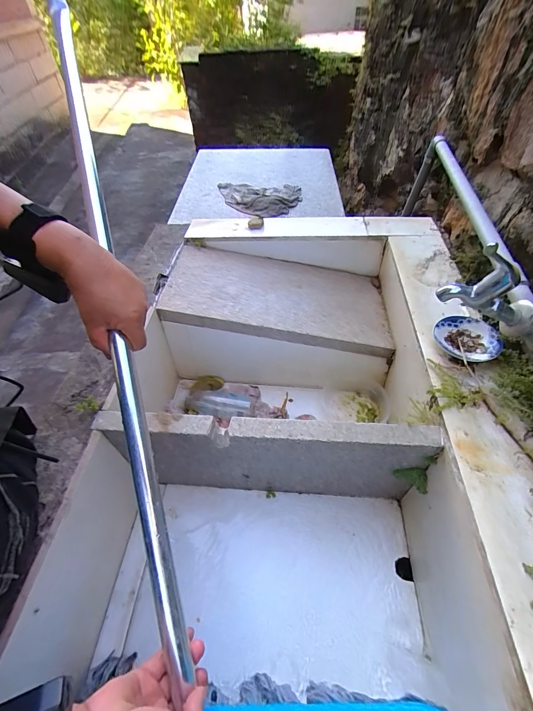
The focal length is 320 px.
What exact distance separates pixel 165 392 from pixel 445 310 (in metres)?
0.636

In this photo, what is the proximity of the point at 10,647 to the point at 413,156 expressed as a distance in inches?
53.91

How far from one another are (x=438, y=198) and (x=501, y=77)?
13.07 inches

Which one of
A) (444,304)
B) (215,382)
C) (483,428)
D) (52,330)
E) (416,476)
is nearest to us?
(483,428)

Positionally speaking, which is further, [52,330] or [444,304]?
[52,330]

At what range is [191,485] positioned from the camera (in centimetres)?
63.5

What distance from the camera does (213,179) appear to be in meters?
1.340

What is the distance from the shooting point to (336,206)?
119.5cm

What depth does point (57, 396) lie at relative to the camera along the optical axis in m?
0.510

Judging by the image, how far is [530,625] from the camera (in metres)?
0.304

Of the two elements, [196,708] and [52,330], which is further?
[52,330]

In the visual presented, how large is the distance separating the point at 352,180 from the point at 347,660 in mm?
2317

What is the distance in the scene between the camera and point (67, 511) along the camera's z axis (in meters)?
0.404

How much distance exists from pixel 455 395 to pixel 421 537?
26.7cm

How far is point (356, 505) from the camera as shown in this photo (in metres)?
0.608

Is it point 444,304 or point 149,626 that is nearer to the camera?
point 149,626

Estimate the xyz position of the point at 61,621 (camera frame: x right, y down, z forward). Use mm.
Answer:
(-251, 327, 398)

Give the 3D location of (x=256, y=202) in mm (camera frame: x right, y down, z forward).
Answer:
(-35, -536, 1137)

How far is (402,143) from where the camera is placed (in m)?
1.124

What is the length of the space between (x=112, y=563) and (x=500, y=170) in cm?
99.1

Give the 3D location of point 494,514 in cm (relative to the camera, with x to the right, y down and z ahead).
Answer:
(25.6, 17.9, 36.4)

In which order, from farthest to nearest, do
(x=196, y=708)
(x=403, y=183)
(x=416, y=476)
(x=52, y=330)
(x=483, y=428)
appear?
1. (x=52, y=330)
2. (x=403, y=183)
3. (x=416, y=476)
4. (x=483, y=428)
5. (x=196, y=708)

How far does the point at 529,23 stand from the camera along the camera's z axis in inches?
21.68
